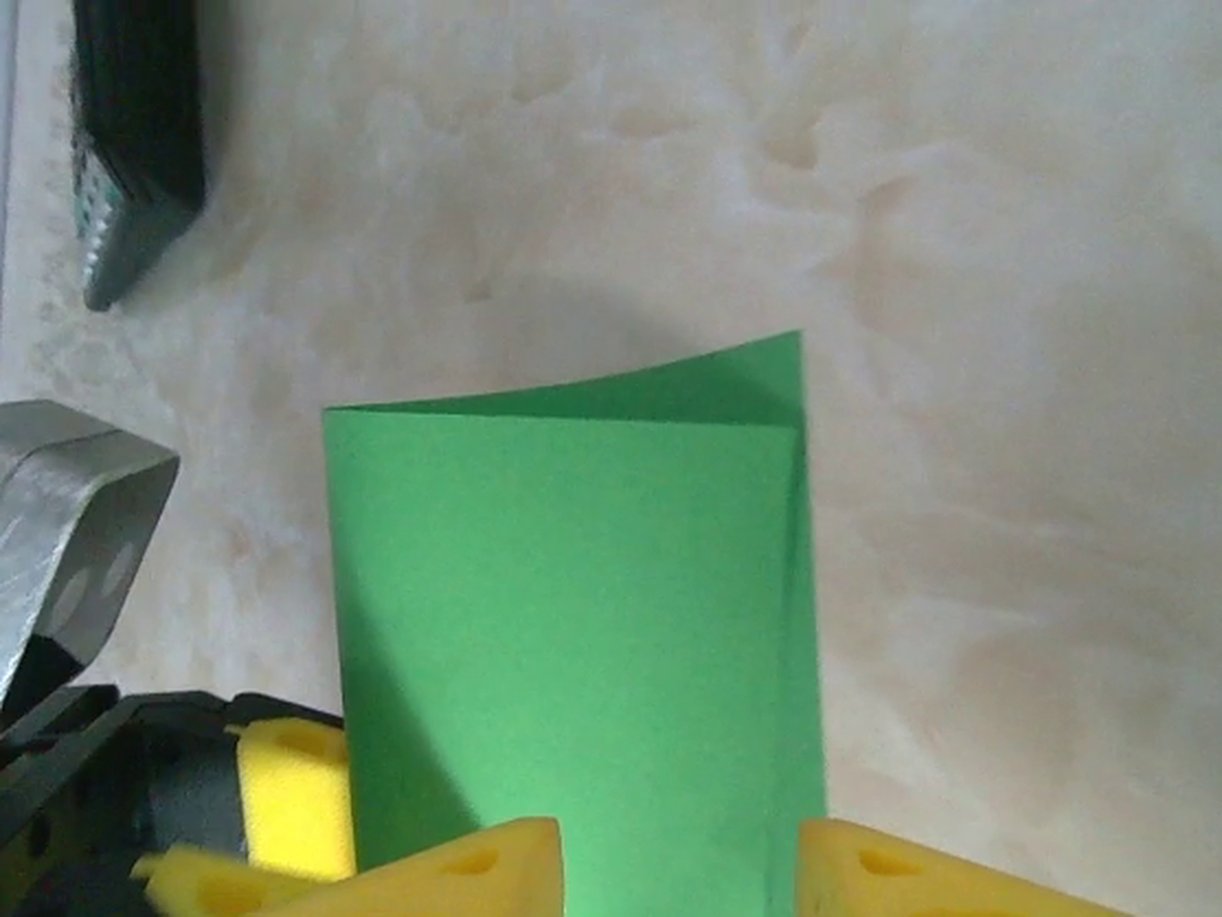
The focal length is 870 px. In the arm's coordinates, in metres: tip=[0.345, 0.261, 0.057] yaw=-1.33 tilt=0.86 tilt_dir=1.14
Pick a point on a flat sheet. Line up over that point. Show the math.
Flat sheet: at (567, 593)
Spot straight below the gripper: (900, 781)
Gap right in the image ~ -0.045 m
Gap up in the image ~ 0.027 m
Image right, in the arm's axes = (cos(yaw), sin(yaw)) = (cos(-1.33), sin(-1.33)) = (0.238, -0.971)
Image up, in the arm's axes = (-sin(yaw), cos(yaw)) = (0.971, 0.238)
Move = gap right * image right + gap up * image up = -0.045 * (0.238, -0.971) + 0.027 * (0.971, 0.238) = (0.016, 0.050) m
New position = tip + move = (0.345, 0.261) + (0.016, 0.050) = (0.361, 0.311) m
Length of the move = sqrt(0.016**2 + 0.050**2) = 0.052 m
Lined up to begin with (within 0.02 m)? 0.052 >= 0.02, so no
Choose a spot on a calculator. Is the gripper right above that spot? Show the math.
Calculator: at (139, 132)
Spot straight below the gripper: (900, 781)
Gap right in the image ~ -0.249 m
Gap up in the image ~ 0.176 m
Image right, in the arm's axes = (cos(yaw), sin(yaw)) = (cos(-1.33), sin(-1.33)) = (0.238, -0.971)
Image up, in the arm's axes = (-sin(yaw), cos(yaw)) = (0.971, 0.238)
Move = gap right * image right + gap up * image up = -0.249 * (0.238, -0.971) + 0.176 * (0.971, 0.238) = (0.112, 0.284) m
New position = tip + move = (0.345, 0.261) + (0.112, 0.284) = (0.457, 0.545) m
Length of the move = sqrt(0.112**2 + 0.284**2) = 0.305 m
Lined up (within 0.02 m)? 0.305 >= 0.02, so no
